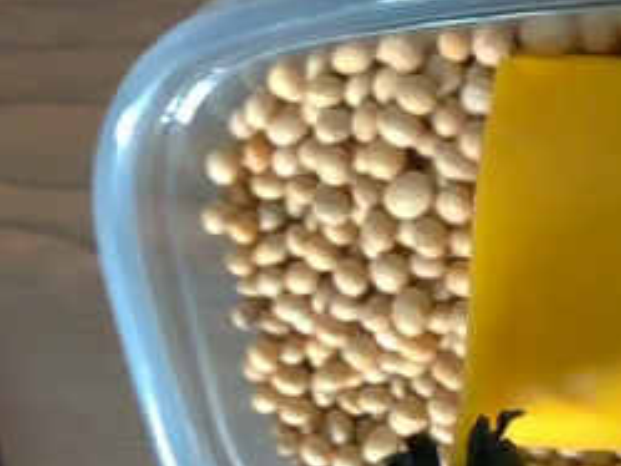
From the camera's viewpoint, is point <215, 103> closer in than the flat yellow scoop at <587, 250>? no
Compared with point <582, 130>, is point <108, 13> closer to the camera? no
Would point <360, 208> be more than 20 cm from the camera in this shot? no
the depth at point <452, 223>? [centimeters] 13.5 cm
At what distance from the camera does point <322, 173> appear? [centimeters] 14.0 cm
Depth reading at point <400, 113>? [centimeters] 13.1 cm
